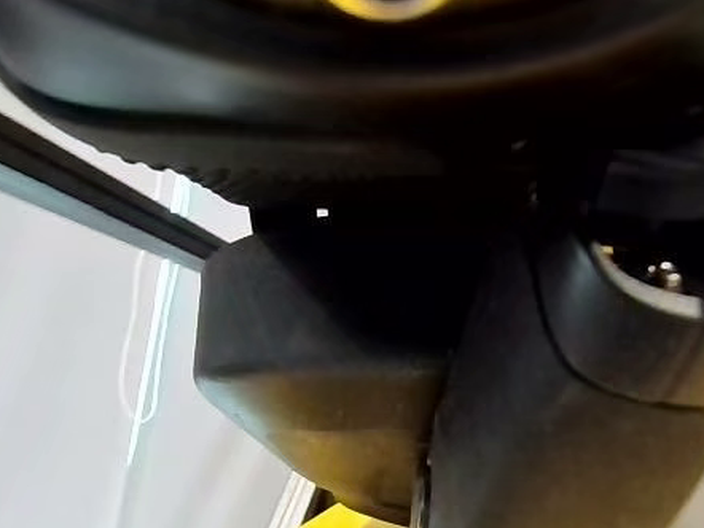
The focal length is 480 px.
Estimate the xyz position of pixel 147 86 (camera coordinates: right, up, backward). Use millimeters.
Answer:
(-22, 19, -58)

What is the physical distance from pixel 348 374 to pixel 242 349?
0.058 feet

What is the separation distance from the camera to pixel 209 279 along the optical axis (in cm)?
8.7

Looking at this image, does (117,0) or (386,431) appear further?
(386,431)

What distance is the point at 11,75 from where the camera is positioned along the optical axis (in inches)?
2.40

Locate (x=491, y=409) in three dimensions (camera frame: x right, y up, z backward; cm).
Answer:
(1.7, -1.8, -5.7)

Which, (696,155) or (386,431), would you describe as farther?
(386,431)

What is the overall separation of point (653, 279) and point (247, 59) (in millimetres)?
50

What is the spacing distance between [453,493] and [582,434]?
0.023 meters

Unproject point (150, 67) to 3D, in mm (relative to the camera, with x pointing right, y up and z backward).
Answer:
(-21, 21, -56)

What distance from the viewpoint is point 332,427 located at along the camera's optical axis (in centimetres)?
8.0

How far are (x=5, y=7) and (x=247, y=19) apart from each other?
0.078 feet

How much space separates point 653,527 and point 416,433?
36 millimetres

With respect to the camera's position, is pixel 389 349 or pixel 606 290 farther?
pixel 389 349

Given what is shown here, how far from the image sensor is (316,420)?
0.260 ft

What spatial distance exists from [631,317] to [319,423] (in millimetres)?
53

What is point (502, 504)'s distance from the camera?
0.197 ft

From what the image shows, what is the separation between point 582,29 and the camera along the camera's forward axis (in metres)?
0.044

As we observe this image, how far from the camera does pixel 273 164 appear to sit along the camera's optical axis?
0.065 metres

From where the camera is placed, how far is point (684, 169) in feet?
0.164

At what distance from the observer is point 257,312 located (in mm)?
77
